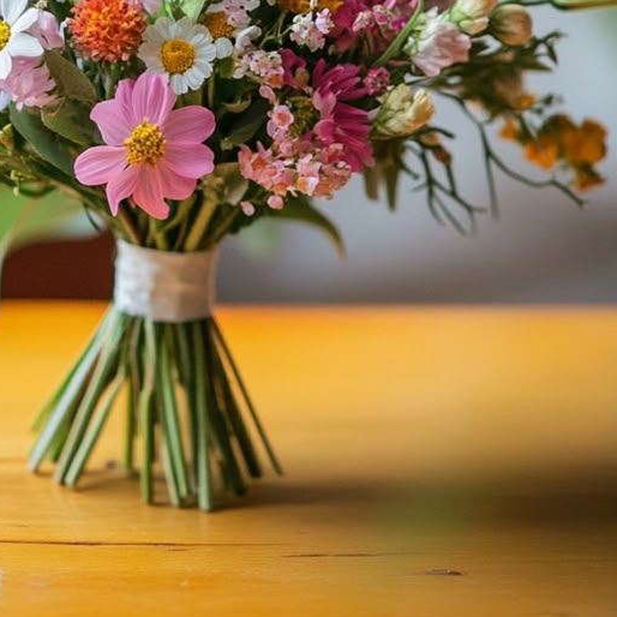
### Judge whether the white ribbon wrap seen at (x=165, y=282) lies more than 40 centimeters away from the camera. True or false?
true

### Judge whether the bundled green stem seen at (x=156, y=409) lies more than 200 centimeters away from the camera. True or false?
false

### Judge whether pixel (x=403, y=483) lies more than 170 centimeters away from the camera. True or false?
false

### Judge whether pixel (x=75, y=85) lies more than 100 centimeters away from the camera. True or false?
false

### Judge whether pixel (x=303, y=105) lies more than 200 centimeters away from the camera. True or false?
false

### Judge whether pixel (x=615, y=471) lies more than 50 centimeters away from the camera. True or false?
true

